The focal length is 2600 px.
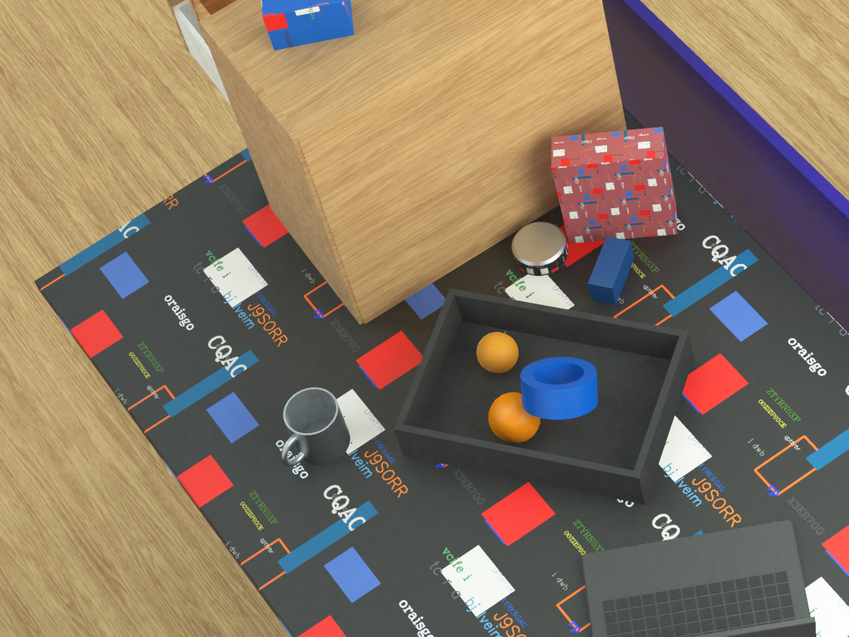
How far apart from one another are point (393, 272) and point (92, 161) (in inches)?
52.45

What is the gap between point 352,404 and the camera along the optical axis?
13.061 ft

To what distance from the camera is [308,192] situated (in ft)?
12.500

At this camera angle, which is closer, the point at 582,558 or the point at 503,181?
the point at 582,558

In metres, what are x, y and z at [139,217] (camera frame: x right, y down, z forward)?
(-0.469, -0.166, 4.269)

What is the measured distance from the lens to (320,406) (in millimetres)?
3943

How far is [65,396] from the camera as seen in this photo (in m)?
4.854

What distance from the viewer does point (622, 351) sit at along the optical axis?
394.1 centimetres

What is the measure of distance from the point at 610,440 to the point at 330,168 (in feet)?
1.899

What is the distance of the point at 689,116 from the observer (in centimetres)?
418.6

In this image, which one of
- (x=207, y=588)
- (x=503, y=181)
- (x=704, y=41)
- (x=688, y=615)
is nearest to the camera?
(x=688, y=615)

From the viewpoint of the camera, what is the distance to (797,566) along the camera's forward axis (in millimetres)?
3670

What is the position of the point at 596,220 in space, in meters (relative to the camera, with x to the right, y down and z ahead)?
(0.266, -0.152, 4.026)

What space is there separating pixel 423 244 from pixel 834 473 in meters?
0.727

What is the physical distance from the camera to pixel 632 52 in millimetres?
4255

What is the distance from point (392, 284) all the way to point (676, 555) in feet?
2.129

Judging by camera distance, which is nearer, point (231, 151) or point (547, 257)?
point (547, 257)

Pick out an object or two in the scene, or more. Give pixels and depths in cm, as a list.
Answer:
- mug [315,428]: 396.4 cm
